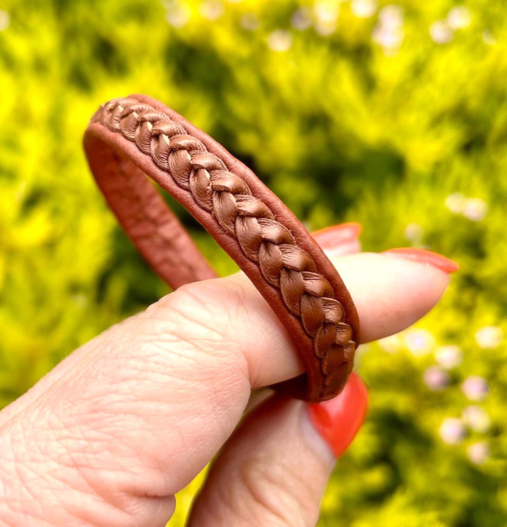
the brown leather bracelet seen at (229, 223) range from camera:
0.14 m
